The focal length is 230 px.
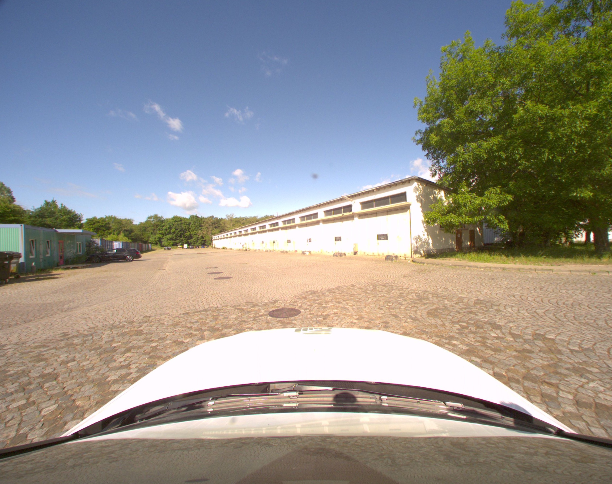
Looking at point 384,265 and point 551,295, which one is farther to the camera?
point 384,265

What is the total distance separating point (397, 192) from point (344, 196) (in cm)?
487

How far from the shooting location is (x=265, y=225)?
43387 mm

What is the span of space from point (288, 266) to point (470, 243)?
1588 cm

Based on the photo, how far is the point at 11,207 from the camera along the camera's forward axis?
47123mm

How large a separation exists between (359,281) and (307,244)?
2117cm

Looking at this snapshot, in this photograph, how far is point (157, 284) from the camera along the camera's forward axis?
370 inches

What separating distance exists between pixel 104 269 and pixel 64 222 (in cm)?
7499

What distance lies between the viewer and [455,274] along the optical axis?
9653 millimetres

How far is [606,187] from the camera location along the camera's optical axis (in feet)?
31.2

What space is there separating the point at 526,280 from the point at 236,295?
976 cm

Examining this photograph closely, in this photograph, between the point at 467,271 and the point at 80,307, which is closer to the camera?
the point at 80,307

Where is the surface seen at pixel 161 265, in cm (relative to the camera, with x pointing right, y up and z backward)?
(-1254, -211, -1926)

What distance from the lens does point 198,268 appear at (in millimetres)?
15318

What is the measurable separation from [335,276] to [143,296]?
22.7ft

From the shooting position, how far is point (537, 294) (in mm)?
5835

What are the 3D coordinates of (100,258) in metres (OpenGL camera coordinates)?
(-20.91, -1.78, -22.82)

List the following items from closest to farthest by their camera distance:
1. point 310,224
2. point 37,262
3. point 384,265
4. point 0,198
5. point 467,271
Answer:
1. point 467,271
2. point 384,265
3. point 37,262
4. point 310,224
5. point 0,198

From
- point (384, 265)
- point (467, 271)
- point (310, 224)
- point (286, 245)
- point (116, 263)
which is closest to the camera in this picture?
point (467, 271)

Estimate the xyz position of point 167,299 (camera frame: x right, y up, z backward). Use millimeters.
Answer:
(-4101, -1669, -6585)

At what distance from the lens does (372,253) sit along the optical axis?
19851 millimetres

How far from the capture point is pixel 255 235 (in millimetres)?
48956

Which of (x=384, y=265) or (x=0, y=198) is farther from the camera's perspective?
(x=0, y=198)
